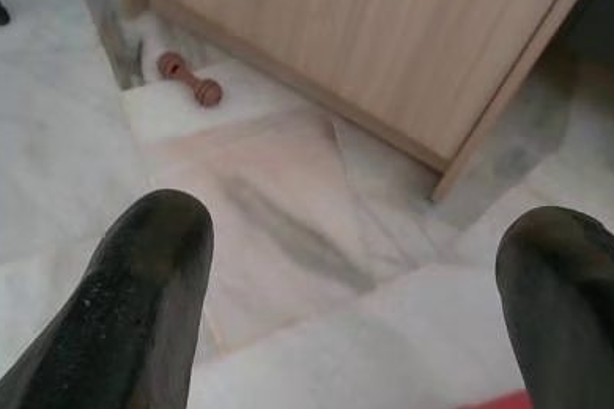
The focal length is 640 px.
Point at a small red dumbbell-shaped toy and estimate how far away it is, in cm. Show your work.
Pixel: (172, 66)
Endpoints: (161, 57), (218, 101)
Size in pixels = √((218 - 161)² + (101 - 57)²) = 72 px
Real size ≈ 11.0 cm
Distance = focal length · real size / size in pixels = 640 · 11.0 / 72 = 97.8 cm
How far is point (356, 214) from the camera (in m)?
0.890
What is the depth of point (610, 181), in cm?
103.0
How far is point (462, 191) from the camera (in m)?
0.954
